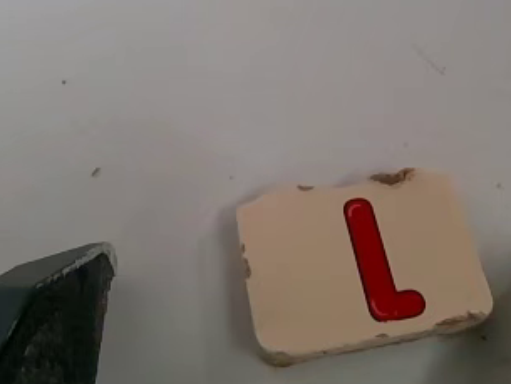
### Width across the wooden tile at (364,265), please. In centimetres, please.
3.5 centimetres

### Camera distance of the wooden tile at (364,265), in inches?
3.9 inches

